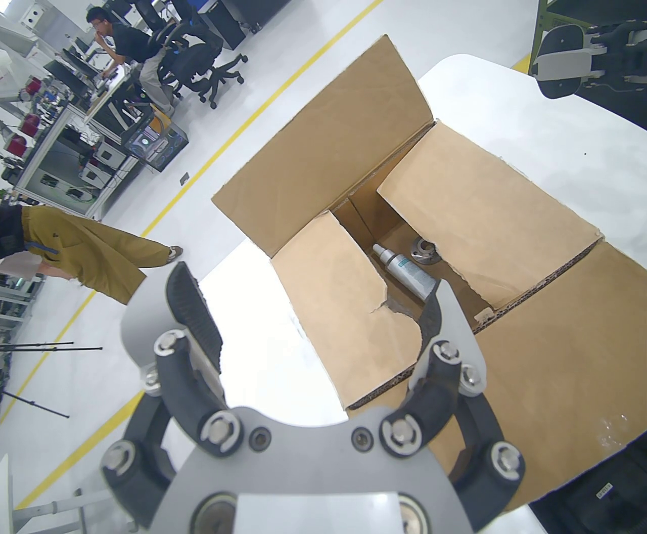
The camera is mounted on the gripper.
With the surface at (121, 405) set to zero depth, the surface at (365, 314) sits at -1.36 m.
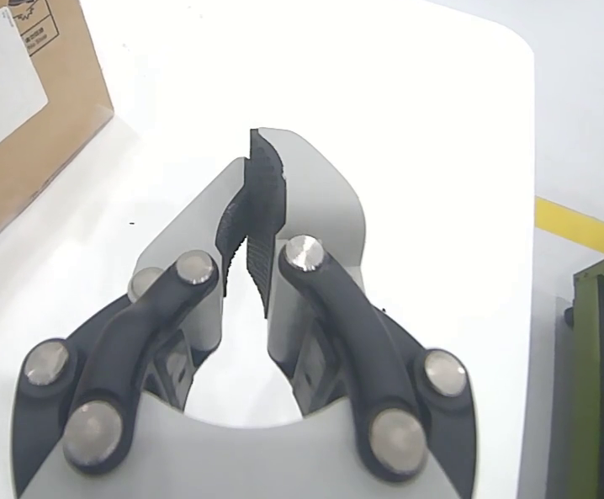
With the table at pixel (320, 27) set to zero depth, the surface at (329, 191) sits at -0.30 m.
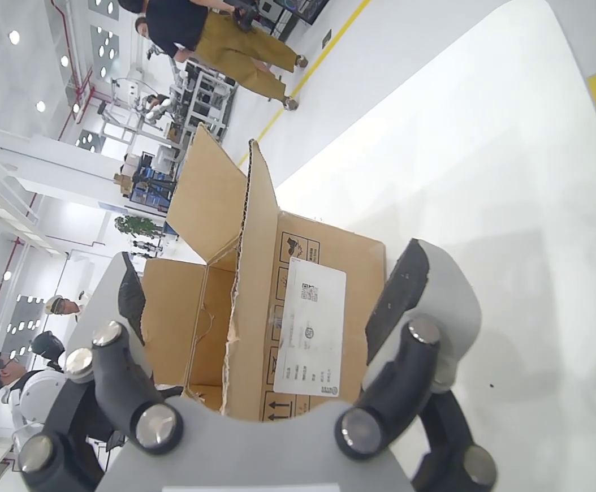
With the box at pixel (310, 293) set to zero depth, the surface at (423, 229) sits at 0.05 m.
